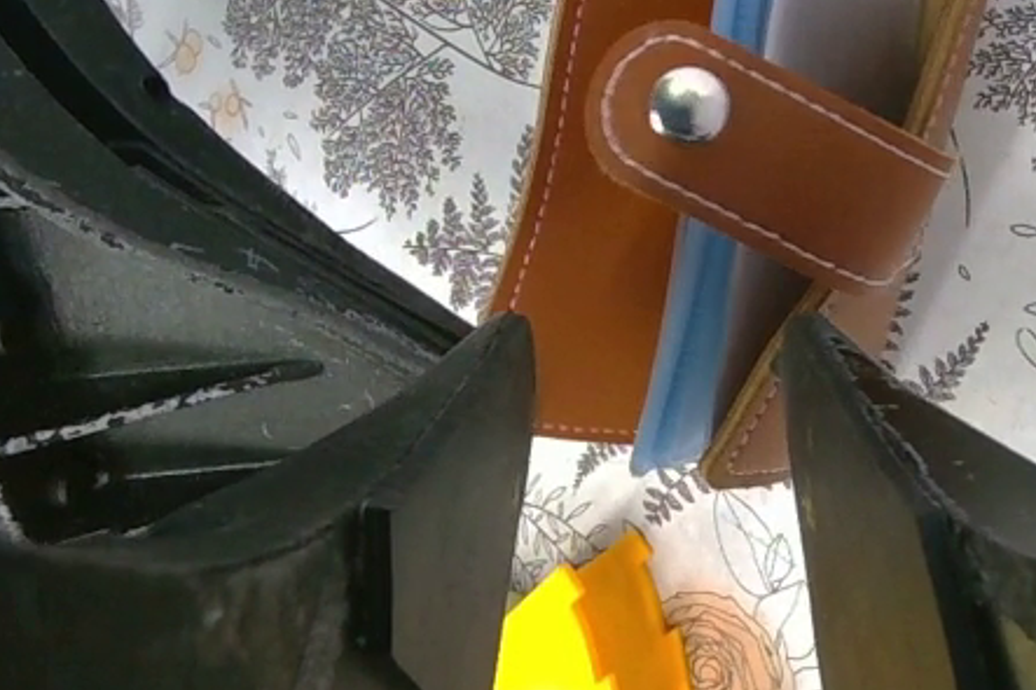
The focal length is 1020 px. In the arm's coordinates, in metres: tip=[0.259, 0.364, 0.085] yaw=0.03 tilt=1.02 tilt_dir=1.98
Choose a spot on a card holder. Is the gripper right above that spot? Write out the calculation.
Card holder: pixel (815, 181)
Going straight down, the gripper lands at: (680, 331)
Error right in the image ≈ 0.025 m
Error up in the image ≈ 0.021 m
Image right, in the arm's axes = (cos(yaw), sin(yaw)) = (cos(0.03), sin(0.03)) = (1.000, 0.030)
Image up, in the arm's axes = (-sin(yaw), cos(yaw)) = (-0.030, 1.000)
Move = error right × image right + error up × image up = 0.025 × (1.000, 0.030) + 0.021 × (-0.030, 1.000) = (0.024, 0.022) m
New position = tip + move = (0.259, 0.364) + (0.024, 0.022) = (0.283, 0.386) m
Length of the move = √(0.024² + 0.022²) = 0.033 m
Lined up (within 0.02 m)? 0.033 ≥ 0.02, so no
